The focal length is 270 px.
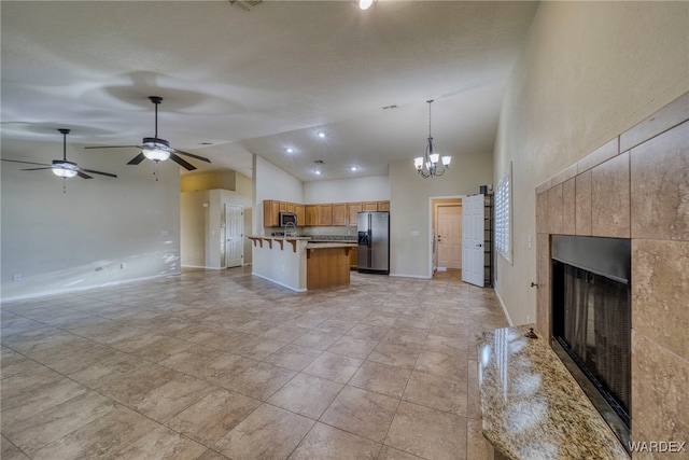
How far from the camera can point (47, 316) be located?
13.1 ft

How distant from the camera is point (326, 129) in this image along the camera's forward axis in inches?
221

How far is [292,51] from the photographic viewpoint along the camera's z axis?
2498 millimetres

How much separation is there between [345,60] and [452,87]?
67.7 inches

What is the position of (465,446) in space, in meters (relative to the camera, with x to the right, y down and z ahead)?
(0.72, 1.28, 1.59)

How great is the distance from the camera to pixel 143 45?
2305 millimetres

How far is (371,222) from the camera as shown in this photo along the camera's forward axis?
745cm

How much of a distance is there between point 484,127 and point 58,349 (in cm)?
700

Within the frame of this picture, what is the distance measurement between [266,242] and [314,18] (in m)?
5.24

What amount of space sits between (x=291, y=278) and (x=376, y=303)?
198 centimetres

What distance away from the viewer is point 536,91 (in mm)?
2277

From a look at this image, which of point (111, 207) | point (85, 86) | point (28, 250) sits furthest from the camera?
point (111, 207)

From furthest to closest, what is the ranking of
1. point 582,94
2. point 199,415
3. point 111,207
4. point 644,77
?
point 111,207 > point 199,415 > point 582,94 > point 644,77

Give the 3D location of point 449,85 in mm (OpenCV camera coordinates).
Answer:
(1367, -1879, 3506)

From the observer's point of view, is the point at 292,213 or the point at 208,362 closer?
the point at 208,362

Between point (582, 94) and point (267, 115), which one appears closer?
point (582, 94)

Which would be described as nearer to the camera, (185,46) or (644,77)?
(644,77)

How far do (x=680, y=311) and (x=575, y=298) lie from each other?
937 mm

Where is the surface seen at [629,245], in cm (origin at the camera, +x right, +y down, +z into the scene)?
(101, 5, 96)

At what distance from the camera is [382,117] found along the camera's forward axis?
16.4 feet

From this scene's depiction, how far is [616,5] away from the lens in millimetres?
1097

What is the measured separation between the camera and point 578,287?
1.50 m

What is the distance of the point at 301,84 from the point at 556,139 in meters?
2.58
